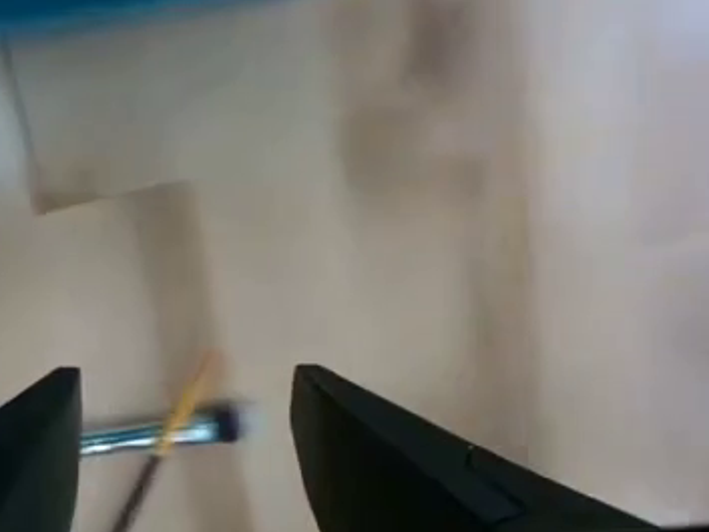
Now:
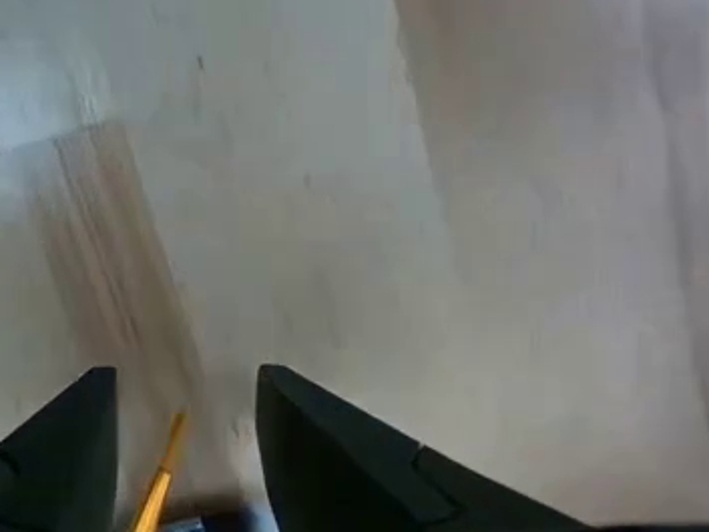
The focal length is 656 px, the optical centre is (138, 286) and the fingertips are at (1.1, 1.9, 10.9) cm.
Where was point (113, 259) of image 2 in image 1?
[175, 261]
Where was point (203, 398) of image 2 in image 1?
[219, 344]
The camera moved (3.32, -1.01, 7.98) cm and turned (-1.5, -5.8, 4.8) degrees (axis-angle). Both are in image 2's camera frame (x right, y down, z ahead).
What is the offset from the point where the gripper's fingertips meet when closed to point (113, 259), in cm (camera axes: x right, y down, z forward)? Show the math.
In image 1: (175, 261)
Lens distortion: small
With the camera's turn undone = (175, 261) rotated by (1.5, 5.8, -4.8) degrees = (239, 238)
Disparity in x = 239 - 113 = 126 px
Pixels from centre = 239 - 138 = 101 px
Depth = (focal length * move right - pixels from centre * move ahead) / disparity = (656 * 3.32 - 101 * 7.98) / 126 = (2177.92 - 805.98) / 126 = 1371.94 / 126 = 10.9 cm
Right of the camera = (x - centre x) * depth / focal length = (113 - 138) * 10.9 / 656 = -0.4 cm
Down from the camera = (y - centre y) * depth / focal length = (259 - 286) * 10.9 / 656 = -0.4 cm
From the fingertips = (right, down, depth) - fingertips = (-0.4, -0.4, 10.9) - (1.1, 1.9, 10.9) = (-1.5, -2.3, 0.0) cm
Between the fingers? no
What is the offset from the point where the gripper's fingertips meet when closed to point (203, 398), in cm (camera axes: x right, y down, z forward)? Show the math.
In image 1: (219, 344)
Lens distortion: small
With the camera's turn undone = (219, 344) rotated by (1.5, 5.8, -4.8) degrees = (291, 318)
Disparity in x = 291 - 203 = 88 px
Pixels from centre = 291 - 138 = 153 px
Depth = (focal length * move right - pixels from centre * move ahead) / disparity = (656 * 3.32 - 153 * 7.98) / 88 = (2177.92 - 1220.94) / 88 = 956.98 / 88 = 10.9 cm
Right of the camera = (x - centre x) * depth / focal length = (203 - 138) * 10.9 / 656 = 1.1 cm
Down from the camera = (y - centre y) * depth / focal length = (398 - 286) * 10.9 / 656 = 1.9 cm
From the fingertips = (right, down, depth) - fingertips = (1.1, 1.9, 10.9) - (1.1, 1.9, 10.9) = (0.0, 0.0, 0.0) cm
Between the fingers? yes
